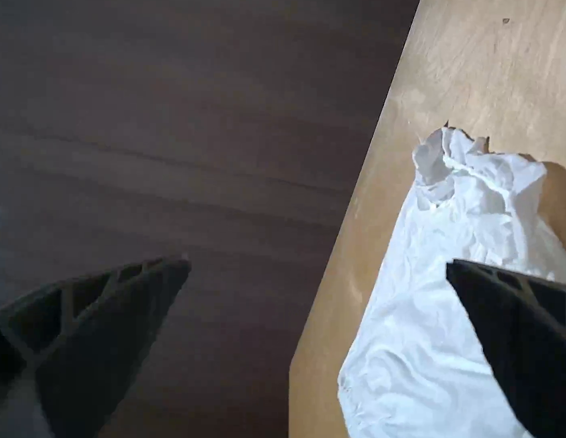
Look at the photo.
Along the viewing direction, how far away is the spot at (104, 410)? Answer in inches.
3.1 in

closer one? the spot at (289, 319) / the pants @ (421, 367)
the pants @ (421, 367)

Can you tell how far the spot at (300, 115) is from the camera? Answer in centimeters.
103.2 cm

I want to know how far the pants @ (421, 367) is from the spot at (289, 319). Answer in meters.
1.339 m

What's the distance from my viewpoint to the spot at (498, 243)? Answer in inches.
7.8 in

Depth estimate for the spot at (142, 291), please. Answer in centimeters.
8.9 cm

